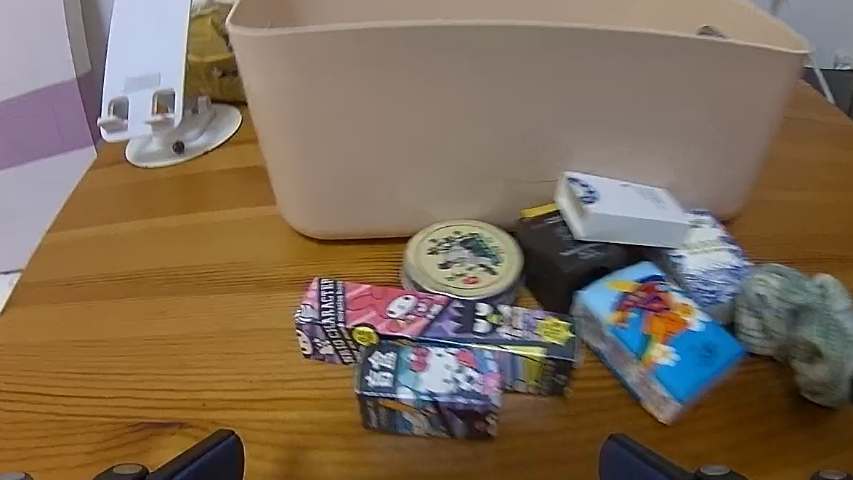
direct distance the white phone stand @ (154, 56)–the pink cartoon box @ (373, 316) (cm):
26
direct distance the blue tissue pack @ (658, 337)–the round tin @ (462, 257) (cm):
9
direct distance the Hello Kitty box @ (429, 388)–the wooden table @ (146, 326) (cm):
15
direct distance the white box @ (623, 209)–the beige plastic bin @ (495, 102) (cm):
7
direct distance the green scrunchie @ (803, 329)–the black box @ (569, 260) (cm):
10
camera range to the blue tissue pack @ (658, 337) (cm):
20
